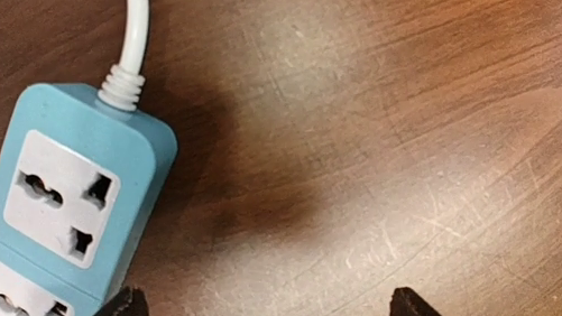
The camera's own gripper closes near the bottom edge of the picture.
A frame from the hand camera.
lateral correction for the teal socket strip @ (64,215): left
